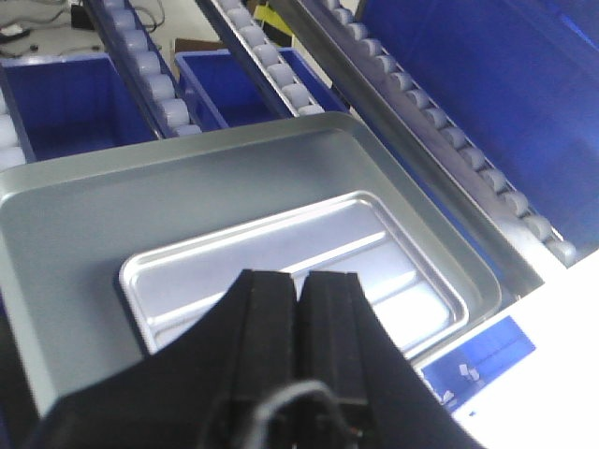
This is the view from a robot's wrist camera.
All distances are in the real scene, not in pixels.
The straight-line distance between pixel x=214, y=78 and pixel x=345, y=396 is 47.4 inches.
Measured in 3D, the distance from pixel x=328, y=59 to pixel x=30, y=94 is 31.7 inches.
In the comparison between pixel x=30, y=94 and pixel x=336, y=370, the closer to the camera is pixel x=336, y=370.
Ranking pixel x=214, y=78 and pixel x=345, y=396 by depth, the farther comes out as pixel x=214, y=78.
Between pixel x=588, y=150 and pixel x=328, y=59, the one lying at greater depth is pixel x=328, y=59.
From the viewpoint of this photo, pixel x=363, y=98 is 21.1 inches away.
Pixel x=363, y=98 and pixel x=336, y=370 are 19.2 inches apart.
